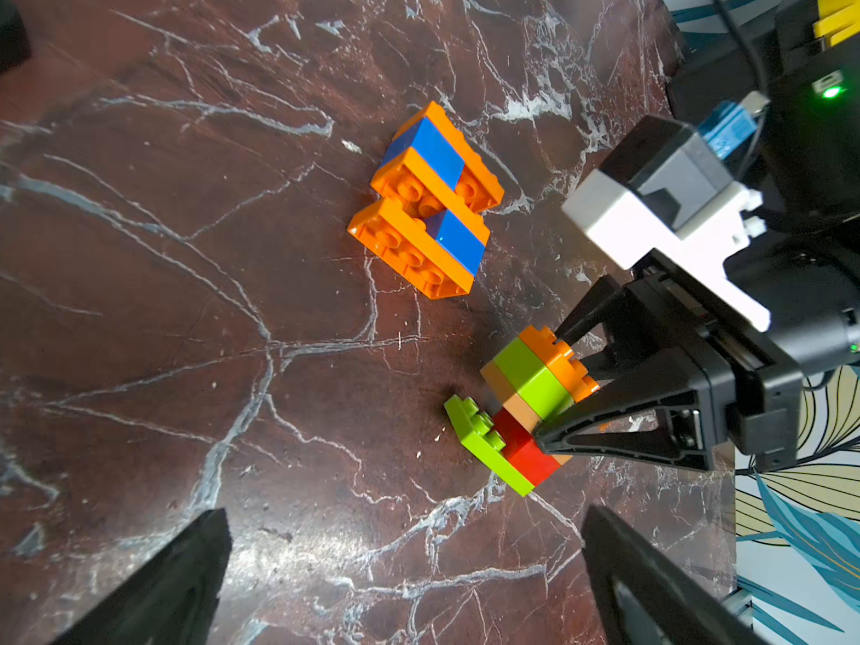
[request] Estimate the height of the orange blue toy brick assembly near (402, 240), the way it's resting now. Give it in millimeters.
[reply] ~31 mm.
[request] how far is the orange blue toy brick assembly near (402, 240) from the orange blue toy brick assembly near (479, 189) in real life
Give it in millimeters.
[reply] ~61 mm.
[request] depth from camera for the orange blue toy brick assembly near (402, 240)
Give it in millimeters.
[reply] ~184 mm.
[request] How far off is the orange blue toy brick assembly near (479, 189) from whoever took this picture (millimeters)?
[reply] ~211 mm.
